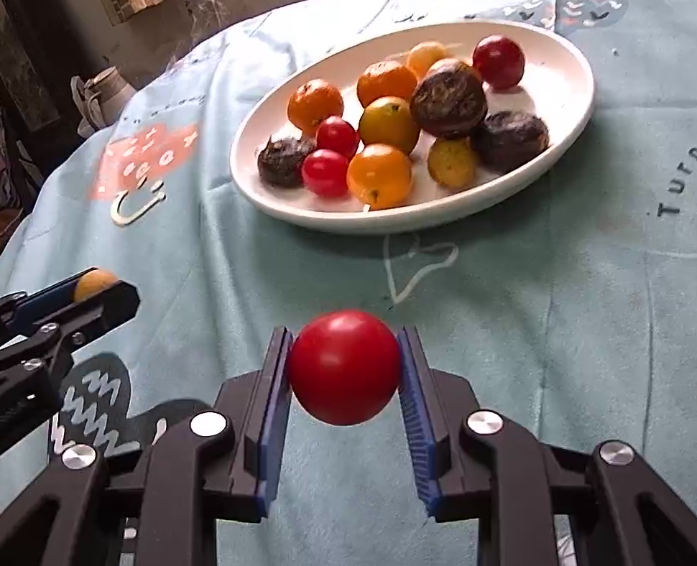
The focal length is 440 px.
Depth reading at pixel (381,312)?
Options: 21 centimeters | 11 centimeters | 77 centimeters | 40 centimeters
21 centimeters
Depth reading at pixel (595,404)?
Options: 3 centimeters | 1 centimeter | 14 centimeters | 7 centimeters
14 centimeters
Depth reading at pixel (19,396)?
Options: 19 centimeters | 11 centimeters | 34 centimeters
11 centimeters
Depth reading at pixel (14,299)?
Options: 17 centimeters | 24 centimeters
17 centimeters
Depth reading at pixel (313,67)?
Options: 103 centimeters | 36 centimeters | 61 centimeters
36 centimeters
